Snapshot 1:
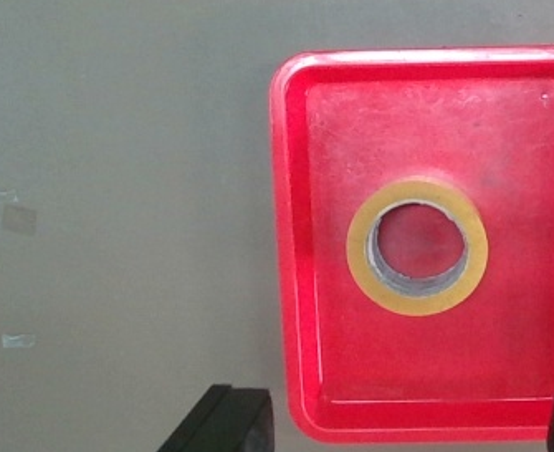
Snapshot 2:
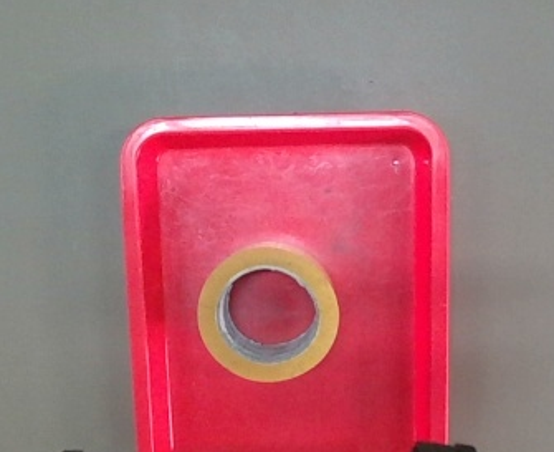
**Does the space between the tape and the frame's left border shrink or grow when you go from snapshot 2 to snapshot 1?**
grow

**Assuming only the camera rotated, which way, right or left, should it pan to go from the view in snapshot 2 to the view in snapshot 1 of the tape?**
left

